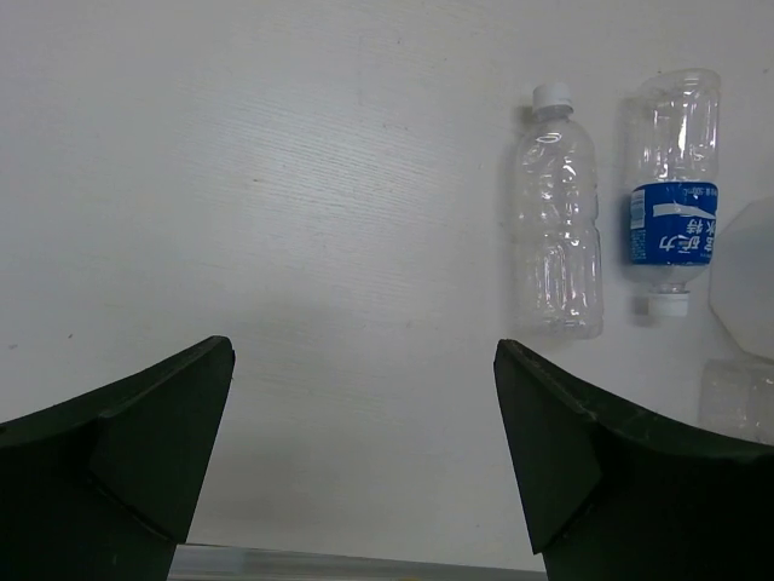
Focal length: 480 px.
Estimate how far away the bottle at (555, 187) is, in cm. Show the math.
Actual span ≈ 21.9 cm
Opposite edges: (552, 84), (560, 337)
Span in the image = sqrt((560 - 552)^2 + (337 - 84)^2) = 253 px
Depth = focal length * actual span / span in the image = 480 * 21.9 / 253 = 41.5 cm
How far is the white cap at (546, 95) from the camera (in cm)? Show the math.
Actual span ≈ 2.9 cm
Opposite edges: (534, 97), (570, 93)
Span in the image = sqrt((570 - 534)^2 + (97 - 93)^2) = 36 px
Depth = focal length * actual span / span in the image = 480 * 2.9 / 36 = 38.7 cm
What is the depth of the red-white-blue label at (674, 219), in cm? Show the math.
Actual span ≈ 6.7 cm
Opposite edges: (674, 183), (674, 264)
Span in the image = 264 - 183 = 81 px
Depth = focal length * actual span / span in the image = 480 * 6.7 / 81 = 39.7 cm
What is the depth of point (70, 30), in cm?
34.9
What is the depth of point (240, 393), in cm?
37.8
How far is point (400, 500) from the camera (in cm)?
40.4
